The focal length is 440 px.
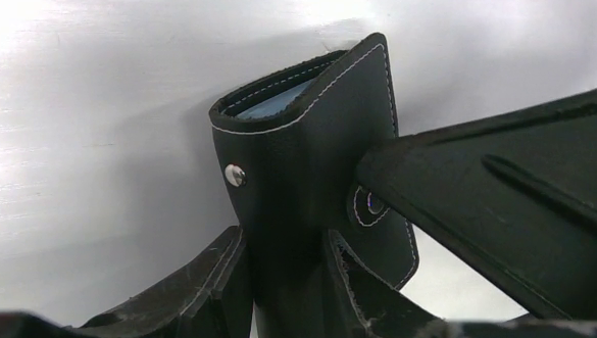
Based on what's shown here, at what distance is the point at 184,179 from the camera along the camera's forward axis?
0.14 m

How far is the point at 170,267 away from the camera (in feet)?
0.49

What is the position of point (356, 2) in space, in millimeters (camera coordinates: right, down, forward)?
(20, -58, 156)

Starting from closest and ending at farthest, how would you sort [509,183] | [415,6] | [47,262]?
[509,183] → [47,262] → [415,6]

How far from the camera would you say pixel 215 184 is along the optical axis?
150 mm

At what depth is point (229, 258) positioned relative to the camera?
109 mm

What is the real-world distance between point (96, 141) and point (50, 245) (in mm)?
35

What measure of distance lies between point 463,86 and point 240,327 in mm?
138

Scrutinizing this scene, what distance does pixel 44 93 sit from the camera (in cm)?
12.1

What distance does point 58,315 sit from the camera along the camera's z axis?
0.452 ft

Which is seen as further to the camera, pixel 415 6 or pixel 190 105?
pixel 415 6

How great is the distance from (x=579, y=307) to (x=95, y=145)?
0.13 metres

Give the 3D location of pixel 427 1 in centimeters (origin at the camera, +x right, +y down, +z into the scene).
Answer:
(4.9, -6.3, 17.0)

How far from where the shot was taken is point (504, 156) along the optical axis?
0.11 metres

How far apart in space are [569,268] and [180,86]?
0.12m

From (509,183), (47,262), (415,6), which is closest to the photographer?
(509,183)

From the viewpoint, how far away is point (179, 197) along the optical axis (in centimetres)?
14.6

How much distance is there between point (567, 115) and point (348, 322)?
0.253 ft

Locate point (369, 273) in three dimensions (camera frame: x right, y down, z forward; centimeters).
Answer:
(1.6, 2.3, 9.8)

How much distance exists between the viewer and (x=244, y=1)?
139 millimetres

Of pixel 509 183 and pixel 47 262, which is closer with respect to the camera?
pixel 509 183

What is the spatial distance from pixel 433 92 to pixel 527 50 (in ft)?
0.18
